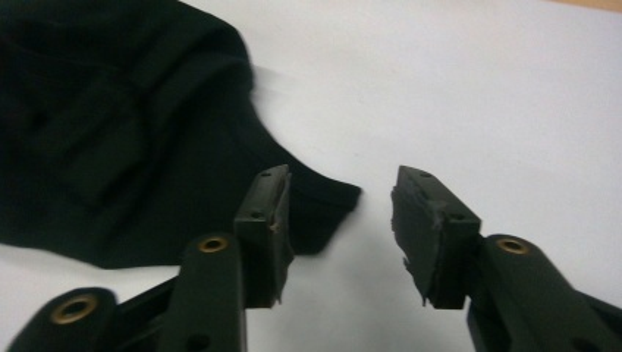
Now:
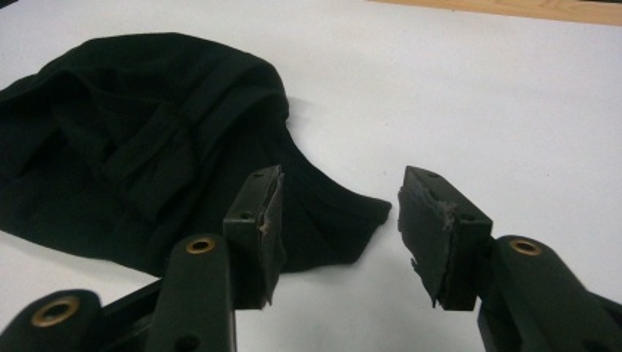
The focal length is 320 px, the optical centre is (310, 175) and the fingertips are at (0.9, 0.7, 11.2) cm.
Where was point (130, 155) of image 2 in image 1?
[66, 129]
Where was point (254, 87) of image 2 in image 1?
[215, 53]
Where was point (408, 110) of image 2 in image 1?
[384, 87]
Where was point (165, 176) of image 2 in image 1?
[109, 154]
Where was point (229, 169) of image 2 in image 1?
[186, 146]
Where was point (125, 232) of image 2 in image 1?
[61, 217]
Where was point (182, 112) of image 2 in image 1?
[130, 79]
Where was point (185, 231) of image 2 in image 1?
[136, 216]
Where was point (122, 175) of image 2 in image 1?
[56, 151]
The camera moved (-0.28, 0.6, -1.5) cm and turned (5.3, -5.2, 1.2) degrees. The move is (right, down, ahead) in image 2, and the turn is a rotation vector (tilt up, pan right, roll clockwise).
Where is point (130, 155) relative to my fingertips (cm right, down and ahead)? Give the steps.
Same point in image 1: (66, 129)
Lens distortion: small
With the camera's turn undone = (66, 129) rotated by (-5.3, 5.2, -1.2) degrees = (110, 165)
Disparity in x = 110 - 130 = -20 px
Pixels from centre = 110 - 310 = -200 px
Depth = (focal length × move right - pixels from centre × move ahead) / disparity = (320 × (-0.28) - (-200) × (-1.5)) / (-20) = (-89.6 - 300) / (-20) = -389.6 / (-20) = 19.5 cm
Right of the camera = (x - centre x) × depth / focal length = (130 - 310) × 19.5 / 320 = -11.0 cm
Down from the camera = (y - centre y) × depth / focal length = (155 - 175) × 19.5 / 320 = -1.2 cm
From the fingertips = (right, down, depth) - fingertips = (-11.0, -1.2, 19.5) - (0.9, 0.7, 11.2) = (-11.9, -1.9, 8.3) cm
Between the fingers? no
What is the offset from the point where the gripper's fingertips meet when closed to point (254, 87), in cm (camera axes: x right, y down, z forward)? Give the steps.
Same point in image 1: (215, 53)
Lens distortion: small
With the camera's turn undone = (215, 53) rotated by (-5.3, 5.2, -1.2) degrees = (246, 90)
Disparity in x = 246 - 254 = -8 px, too small to triangulate
Estimated depth ≈ 21.5 cm
Right of the camera = (x - centre x) × depth / focal length = (254 - 310) × 21.5 / 320 = -3.8 cm
Down from the camera = (y - centre y) × depth / focal length = (87 - 175) × 21.5 / 320 = -5.9 cm
From the fingertips = (right, down, depth) - fingertips = (-3.8, -5.9, 21.5) - (0.9, 0.7, 11.2) = (-4.7, -6.6, 10.3) cm
Between the fingers? no
